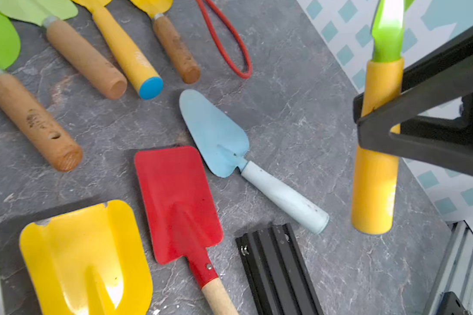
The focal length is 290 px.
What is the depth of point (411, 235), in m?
0.453
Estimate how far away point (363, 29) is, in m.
0.598
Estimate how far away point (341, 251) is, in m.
0.353
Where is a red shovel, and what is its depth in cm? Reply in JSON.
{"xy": [183, 221], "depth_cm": 25.1}
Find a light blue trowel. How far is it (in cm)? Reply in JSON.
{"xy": [221, 138], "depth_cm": 31.3}
